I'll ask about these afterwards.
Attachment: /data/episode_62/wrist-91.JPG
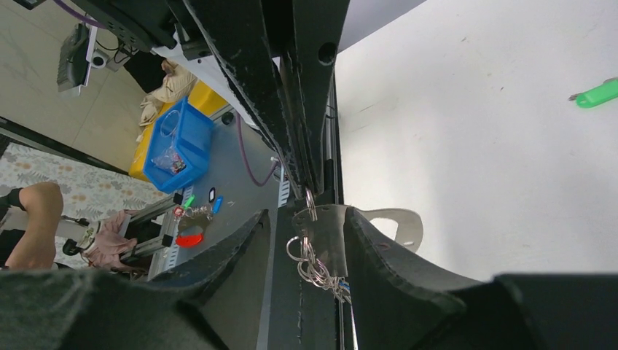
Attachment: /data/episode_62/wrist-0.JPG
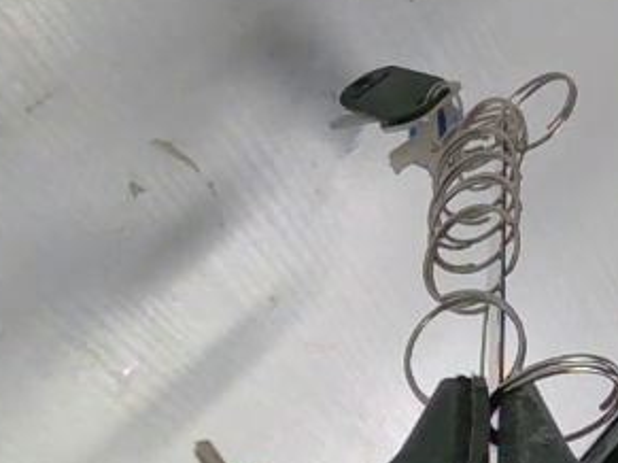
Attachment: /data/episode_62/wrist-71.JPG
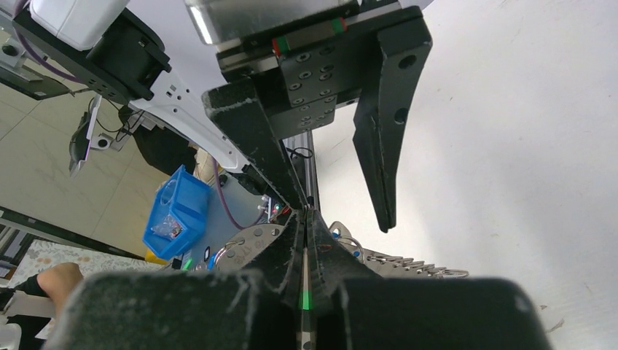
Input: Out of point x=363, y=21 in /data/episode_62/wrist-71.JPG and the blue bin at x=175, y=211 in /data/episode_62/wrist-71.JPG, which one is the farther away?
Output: The blue bin at x=175, y=211 in /data/episode_62/wrist-71.JPG is the farther one.
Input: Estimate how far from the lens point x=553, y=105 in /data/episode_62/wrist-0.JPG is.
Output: The depth is 36.6 centimeters.
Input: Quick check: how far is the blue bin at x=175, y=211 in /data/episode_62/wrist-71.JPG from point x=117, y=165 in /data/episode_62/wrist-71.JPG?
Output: Best guess: 227.6 centimeters.
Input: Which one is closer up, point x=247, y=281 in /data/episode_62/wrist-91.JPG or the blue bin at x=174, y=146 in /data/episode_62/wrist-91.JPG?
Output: Point x=247, y=281 in /data/episode_62/wrist-91.JPG is nearer.
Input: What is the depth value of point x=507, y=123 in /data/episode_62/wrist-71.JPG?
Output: The depth is 38.2 centimeters.
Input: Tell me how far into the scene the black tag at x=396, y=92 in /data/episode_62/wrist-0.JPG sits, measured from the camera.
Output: About 29.2 centimeters from the camera.
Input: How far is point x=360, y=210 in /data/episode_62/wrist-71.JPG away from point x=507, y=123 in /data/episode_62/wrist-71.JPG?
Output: Around 22.7 centimeters, point to point.
